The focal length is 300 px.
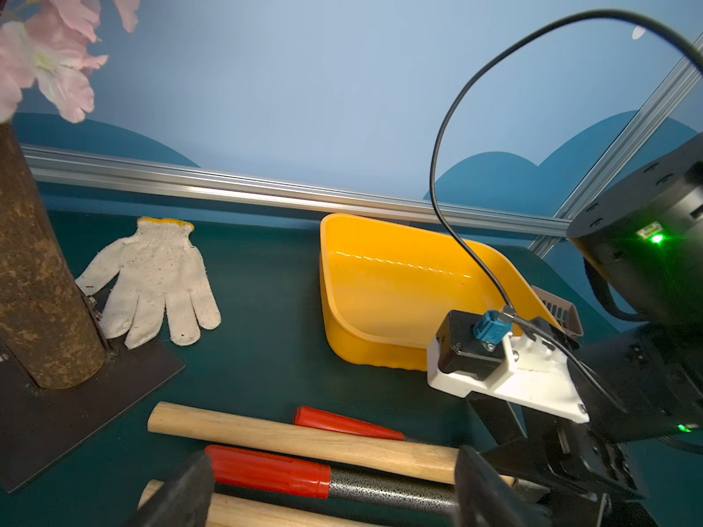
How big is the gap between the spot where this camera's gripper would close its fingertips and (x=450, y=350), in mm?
97

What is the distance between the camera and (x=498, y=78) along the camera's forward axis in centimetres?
50.1

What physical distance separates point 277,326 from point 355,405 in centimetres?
12.9

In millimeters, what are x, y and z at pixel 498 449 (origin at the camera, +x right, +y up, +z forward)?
(106, -127, 212)

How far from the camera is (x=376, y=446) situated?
242 millimetres

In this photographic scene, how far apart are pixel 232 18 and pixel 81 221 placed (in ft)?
1.044

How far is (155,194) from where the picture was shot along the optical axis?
426 mm

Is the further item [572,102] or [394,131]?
[572,102]

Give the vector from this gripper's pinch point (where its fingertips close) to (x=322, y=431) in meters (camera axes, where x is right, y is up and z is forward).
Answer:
(-0.019, -0.078, 0.152)

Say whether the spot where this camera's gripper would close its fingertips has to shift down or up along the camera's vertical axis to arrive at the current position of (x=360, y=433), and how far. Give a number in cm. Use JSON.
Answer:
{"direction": "down", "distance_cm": 8.8}

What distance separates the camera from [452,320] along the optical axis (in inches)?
7.08

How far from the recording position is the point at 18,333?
0.189 m

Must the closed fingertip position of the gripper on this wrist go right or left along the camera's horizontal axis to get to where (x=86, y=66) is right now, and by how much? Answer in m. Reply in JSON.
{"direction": "left", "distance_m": 0.121}

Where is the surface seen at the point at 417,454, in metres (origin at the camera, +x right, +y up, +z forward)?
(0.055, -0.152, 0.244)

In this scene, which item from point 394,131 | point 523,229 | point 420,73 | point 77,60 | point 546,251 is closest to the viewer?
point 77,60

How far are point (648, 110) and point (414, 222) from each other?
469 mm

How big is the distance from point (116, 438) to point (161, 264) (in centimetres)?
20.0

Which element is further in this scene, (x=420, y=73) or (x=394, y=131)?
(x=394, y=131)

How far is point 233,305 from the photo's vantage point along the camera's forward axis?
0.364 m

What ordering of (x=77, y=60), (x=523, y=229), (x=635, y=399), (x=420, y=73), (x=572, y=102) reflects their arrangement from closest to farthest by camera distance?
(x=77, y=60) < (x=635, y=399) < (x=420, y=73) < (x=572, y=102) < (x=523, y=229)

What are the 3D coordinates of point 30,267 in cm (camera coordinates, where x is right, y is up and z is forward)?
(-20.5, -0.2, 17.5)

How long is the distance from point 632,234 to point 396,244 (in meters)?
0.395

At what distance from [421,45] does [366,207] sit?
221mm

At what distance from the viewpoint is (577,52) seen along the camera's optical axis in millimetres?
513

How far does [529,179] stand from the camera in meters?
0.651

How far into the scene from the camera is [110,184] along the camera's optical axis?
363 mm

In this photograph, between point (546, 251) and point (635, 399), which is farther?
point (546, 251)
